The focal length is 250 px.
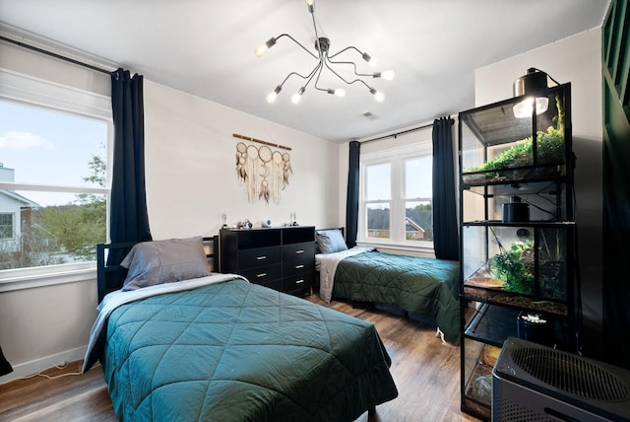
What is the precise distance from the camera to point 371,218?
450cm

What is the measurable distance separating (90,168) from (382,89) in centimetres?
299

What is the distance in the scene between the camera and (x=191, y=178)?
279 cm

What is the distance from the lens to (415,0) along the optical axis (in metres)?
1.56

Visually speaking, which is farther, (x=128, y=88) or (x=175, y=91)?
(x=175, y=91)

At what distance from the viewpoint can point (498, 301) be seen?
1443 millimetres

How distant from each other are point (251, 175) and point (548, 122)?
9.68 ft

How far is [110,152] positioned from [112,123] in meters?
0.27

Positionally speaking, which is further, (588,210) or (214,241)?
(214,241)

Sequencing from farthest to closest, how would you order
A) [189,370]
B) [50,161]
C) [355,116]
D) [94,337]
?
1. [355,116]
2. [50,161]
3. [94,337]
4. [189,370]

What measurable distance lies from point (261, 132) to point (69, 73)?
6.33ft

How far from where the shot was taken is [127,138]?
225 centimetres

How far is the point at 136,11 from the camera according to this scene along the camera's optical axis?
1.65 metres

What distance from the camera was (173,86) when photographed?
103 inches

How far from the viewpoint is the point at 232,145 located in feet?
10.4

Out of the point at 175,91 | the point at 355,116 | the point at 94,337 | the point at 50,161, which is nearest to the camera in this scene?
the point at 94,337

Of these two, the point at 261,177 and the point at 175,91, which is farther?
the point at 261,177

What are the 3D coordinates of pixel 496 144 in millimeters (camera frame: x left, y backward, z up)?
(-1397, -1898, 511)

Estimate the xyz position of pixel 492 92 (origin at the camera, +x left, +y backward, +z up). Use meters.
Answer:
(-1.62, -2.25, 1.08)

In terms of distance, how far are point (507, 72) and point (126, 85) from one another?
135 inches

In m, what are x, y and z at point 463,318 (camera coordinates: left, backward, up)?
(-0.94, -1.56, -0.68)

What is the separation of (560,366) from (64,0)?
131 inches

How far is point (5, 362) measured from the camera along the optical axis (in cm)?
169
